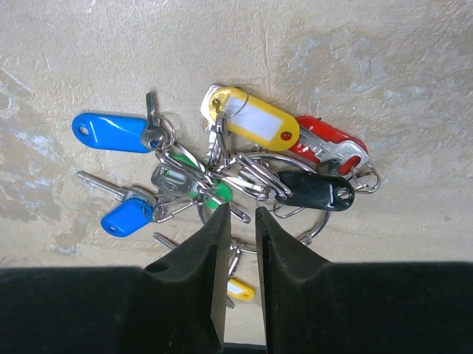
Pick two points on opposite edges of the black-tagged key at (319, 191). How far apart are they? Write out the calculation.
Physical size ≈ 3.5 cm
Opposite edges: (289, 187), (354, 196)
Size in the image = √((354 - 289)² + (196 - 187)²) = 66 px
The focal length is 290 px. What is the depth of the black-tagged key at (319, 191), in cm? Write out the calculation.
Distance from the camera = focal length × physical size / size in the image = 290 × 3.5 / 66 = 15.4 cm
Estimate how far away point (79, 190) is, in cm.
19.3
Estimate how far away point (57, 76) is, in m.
0.148
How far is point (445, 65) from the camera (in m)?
0.129
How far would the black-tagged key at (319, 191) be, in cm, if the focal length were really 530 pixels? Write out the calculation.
Distance from the camera = focal length × physical size / size in the image = 530 × 3.5 / 66 = 28.1 cm
